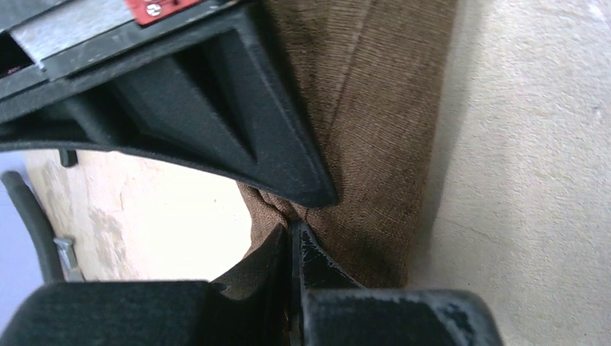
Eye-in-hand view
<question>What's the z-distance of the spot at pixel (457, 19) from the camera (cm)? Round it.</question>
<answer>Roughly 10 centimeters.</answer>
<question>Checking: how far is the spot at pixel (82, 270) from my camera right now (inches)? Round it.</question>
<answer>It's about 16 inches away.</answer>
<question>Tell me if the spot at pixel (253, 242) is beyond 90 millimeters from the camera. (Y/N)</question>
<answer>Y</answer>
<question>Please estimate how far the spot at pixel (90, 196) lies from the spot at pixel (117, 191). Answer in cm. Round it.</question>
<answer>Roughly 7 centimeters.</answer>
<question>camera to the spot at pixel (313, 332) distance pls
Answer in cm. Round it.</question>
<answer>The depth is 3 centimeters.</answer>
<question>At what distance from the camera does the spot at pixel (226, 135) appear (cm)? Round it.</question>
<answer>Close to 10 centimeters.</answer>
